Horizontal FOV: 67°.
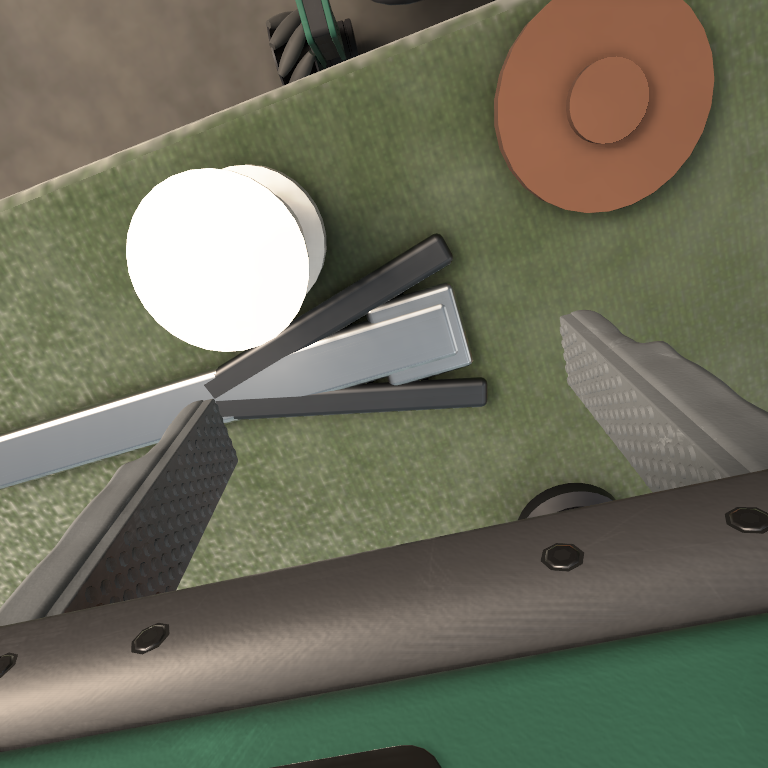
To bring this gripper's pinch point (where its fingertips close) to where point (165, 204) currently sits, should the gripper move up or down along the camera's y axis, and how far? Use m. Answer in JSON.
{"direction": "up", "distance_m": 0.074}

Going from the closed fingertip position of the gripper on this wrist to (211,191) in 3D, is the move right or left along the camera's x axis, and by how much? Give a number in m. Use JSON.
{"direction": "left", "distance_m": 0.071}

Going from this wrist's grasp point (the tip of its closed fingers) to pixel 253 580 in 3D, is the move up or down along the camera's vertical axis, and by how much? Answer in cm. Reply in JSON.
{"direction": "down", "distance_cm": 2.3}

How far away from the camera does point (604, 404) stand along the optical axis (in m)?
0.15

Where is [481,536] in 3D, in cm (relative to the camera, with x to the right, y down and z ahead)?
(1.2, 1.9, 7.3)

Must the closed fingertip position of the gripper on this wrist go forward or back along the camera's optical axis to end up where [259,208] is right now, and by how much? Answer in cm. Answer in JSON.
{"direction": "forward", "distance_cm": 4.7}

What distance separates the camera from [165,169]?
0.29 m

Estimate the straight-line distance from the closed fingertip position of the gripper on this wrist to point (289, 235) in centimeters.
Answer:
9.1

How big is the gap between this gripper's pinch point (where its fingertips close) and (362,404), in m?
0.15

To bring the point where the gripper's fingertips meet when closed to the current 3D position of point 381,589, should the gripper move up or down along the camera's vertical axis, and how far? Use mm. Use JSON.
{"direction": "down", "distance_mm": 22}

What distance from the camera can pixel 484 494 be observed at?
1.198 feet

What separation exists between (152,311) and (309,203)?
96 millimetres

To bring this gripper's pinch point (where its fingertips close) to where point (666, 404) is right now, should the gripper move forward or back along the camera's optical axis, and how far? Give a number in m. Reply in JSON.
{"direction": "back", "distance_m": 0.073}

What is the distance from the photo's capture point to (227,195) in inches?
9.08

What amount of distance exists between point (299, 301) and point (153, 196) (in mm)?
70

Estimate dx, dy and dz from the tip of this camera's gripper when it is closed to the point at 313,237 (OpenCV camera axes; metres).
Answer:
(-0.038, -0.077, 0.108)

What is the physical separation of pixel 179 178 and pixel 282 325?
0.07 m

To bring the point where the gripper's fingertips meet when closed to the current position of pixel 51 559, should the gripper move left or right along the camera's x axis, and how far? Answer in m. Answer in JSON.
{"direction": "left", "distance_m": 0.069}

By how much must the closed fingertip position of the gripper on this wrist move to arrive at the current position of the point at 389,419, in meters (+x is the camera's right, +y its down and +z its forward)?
(0.001, 0.019, 0.161)

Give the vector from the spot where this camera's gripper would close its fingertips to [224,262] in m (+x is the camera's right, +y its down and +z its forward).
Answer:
(-0.068, -0.053, 0.055)
